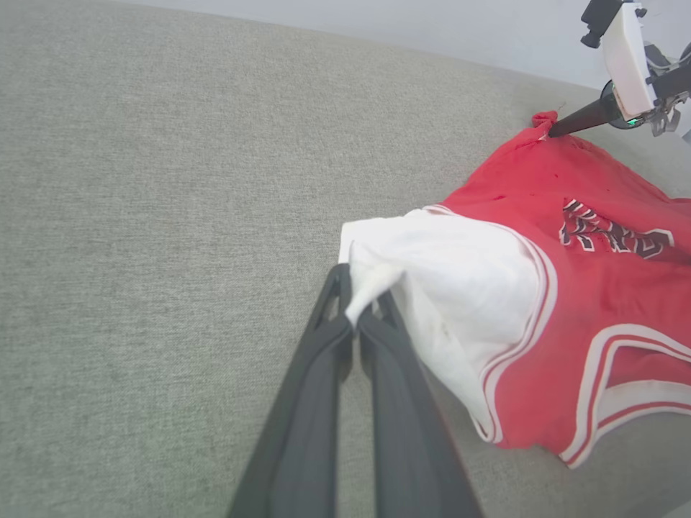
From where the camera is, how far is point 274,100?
0.910ft

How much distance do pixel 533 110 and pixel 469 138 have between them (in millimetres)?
133

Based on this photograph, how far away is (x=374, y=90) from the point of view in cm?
32.0

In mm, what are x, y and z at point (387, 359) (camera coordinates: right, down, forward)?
(9, 20, 70)

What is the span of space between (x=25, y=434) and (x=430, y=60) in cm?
44.2

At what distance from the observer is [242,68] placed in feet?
0.97

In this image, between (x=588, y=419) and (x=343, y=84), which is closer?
(x=588, y=419)

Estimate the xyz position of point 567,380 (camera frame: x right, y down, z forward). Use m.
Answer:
(0.126, 0.069, 0.191)

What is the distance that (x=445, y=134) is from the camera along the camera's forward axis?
30.3cm

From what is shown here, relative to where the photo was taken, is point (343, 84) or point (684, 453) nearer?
point (684, 453)

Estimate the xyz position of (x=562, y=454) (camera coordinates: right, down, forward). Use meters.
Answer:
(0.121, 0.109, 0.187)

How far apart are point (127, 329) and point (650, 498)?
305 millimetres

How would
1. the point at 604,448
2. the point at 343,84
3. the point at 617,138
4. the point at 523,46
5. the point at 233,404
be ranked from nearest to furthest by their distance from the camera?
the point at 233,404
the point at 604,448
the point at 343,84
the point at 617,138
the point at 523,46

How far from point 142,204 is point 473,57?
66.1 cm

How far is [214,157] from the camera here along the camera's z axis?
0.755ft

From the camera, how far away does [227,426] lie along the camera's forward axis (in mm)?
160

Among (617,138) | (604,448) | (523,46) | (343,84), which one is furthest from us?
(523,46)

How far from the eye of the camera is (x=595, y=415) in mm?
189

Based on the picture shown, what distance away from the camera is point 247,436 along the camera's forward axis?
0.16m

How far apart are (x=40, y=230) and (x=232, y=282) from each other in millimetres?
97

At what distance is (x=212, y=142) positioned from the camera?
0.777 feet

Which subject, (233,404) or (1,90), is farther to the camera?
(1,90)

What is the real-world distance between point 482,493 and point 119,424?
17.0cm
